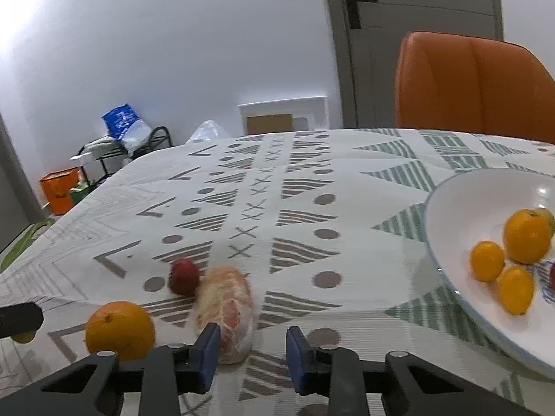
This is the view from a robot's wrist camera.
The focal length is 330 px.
The dark red fruit located at column 184, row 278 is the destination. Which way should the plate located at column 467, row 211 be pushed: left or right? Return JSON.
Answer:
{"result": "left"}
Reply with right or left: which side of the bigger orange located at column 120, row 327 is the plate located at column 467, row 211 on in the image? Return JSON.
Answer:
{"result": "right"}
Is the dark red fruit located at column 184, row 278 thinner than 4 centimeters across? Return JSON.
Answer:
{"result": true}
For moving the bigger orange located at column 120, row 327 to the plate located at column 467, row 211, state the direction in the image: up or down. Return JSON.
Answer:
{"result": "up"}
Which way does the dark red fruit located at column 184, row 278 have to go in the picture to reach the plate located at column 467, row 211? Up or down? Return JSON.
Answer:
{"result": "up"}
